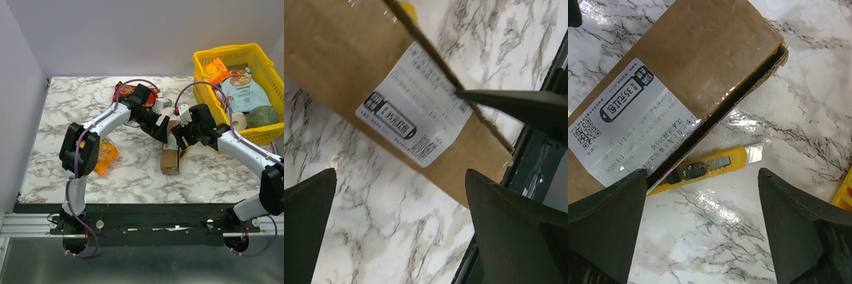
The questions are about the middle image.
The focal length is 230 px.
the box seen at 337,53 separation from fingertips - 81 millimetres.
